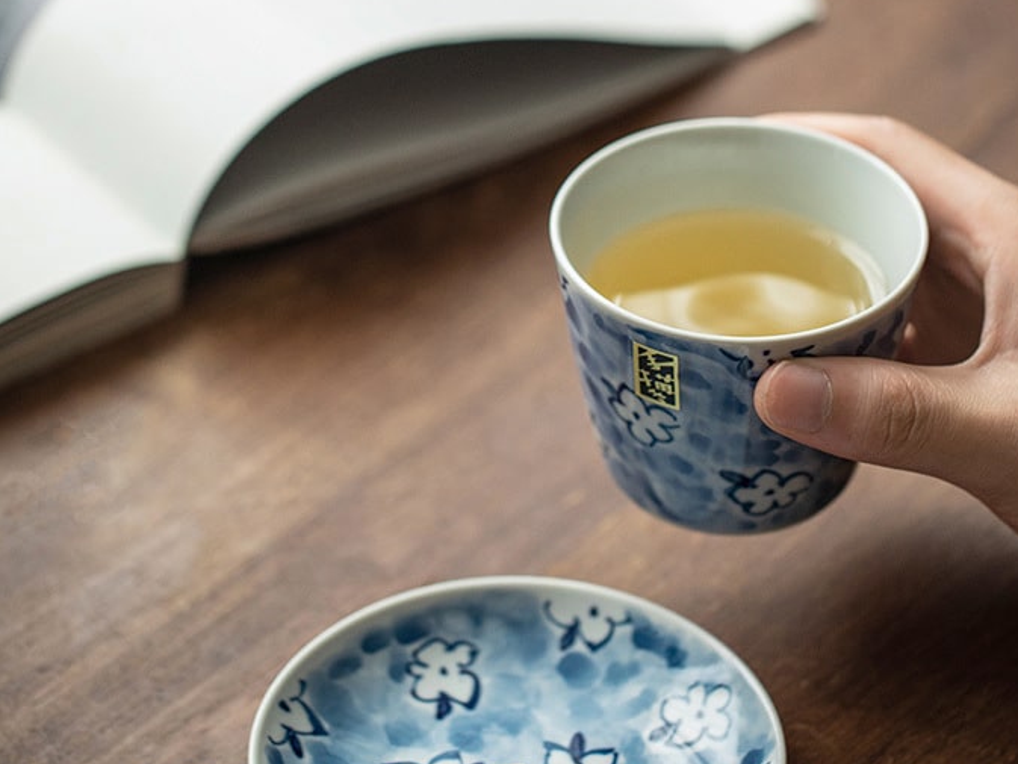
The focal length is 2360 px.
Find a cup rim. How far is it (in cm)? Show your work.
Position in the image: (740, 338)
Opposite edges: (549, 217), (924, 253)
Span in the image = √((924 − 549)² + (253 − 217)²) = 377 px
True span ≈ 7.5 cm
Distance = focal length × true span / span in the image = 2360 × 7.5 / 377 = 46.9 cm
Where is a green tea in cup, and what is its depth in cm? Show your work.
Position in the image: (735, 273)
Opposite edges: (590, 267), (884, 279)
Span in the image = √((884 − 590)² + (279 − 267)²) = 294 px
True span ≈ 6.4 cm
Distance = focal length × true span / span in the image = 2360 × 6.4 / 294 = 51.4 cm
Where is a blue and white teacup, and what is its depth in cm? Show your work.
Position in the image: (713, 375)
Opposite edges: (682, 524), (761, 121)
Span in the image = √((761 − 682)² + (524 − 121)²) = 411 px
True span ≈ 8.7 cm
Distance = focal length × true span / span in the image = 2360 × 8.7 / 411 = 50.0 cm
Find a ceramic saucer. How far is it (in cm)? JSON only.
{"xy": [531, 754], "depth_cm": 48.8}
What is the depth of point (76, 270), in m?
0.580
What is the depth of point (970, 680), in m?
0.513
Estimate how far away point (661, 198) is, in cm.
52.0
